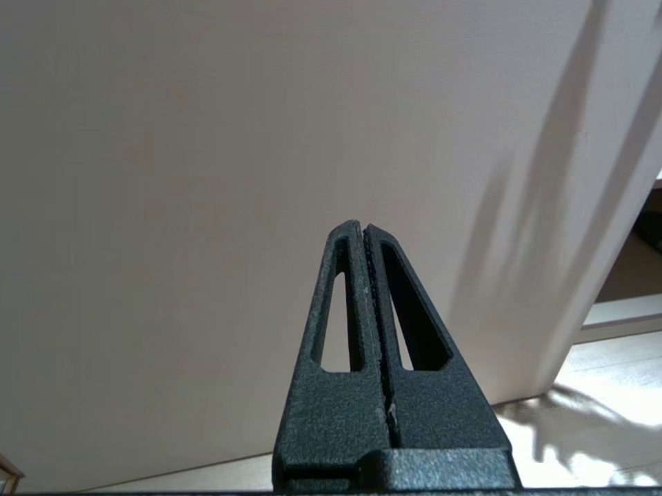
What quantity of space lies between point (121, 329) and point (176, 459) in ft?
1.146

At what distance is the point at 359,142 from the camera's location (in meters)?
0.449

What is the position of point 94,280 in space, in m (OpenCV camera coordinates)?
(-0.265, 0.037, 0.496)

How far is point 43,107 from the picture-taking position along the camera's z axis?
1.220ft

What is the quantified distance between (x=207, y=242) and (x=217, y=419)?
1.205 ft

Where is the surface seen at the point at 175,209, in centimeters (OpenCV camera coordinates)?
(-15.9, -3.9, 45.7)

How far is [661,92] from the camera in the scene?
481mm

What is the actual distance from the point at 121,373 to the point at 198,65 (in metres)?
0.435

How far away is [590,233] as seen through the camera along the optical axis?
60.4cm

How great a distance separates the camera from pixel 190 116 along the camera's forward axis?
15.77 inches

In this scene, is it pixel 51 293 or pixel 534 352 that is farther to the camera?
pixel 534 352

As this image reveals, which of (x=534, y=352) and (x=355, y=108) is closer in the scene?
(x=355, y=108)

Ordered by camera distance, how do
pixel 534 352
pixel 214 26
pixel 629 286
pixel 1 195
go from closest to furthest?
pixel 214 26, pixel 1 195, pixel 534 352, pixel 629 286

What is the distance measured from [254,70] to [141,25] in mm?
93

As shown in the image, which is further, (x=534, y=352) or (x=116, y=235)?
(x=534, y=352)

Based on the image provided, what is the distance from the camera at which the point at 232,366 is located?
0.635 meters

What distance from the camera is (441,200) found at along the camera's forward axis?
20.23 inches

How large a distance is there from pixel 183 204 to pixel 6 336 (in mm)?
293

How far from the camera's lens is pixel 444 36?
0.397 m

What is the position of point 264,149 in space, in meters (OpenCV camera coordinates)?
(-0.064, -0.095, 0.434)

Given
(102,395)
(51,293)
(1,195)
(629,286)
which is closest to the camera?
(1,195)

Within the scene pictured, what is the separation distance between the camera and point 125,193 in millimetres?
436

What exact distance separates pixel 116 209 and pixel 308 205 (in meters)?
0.195
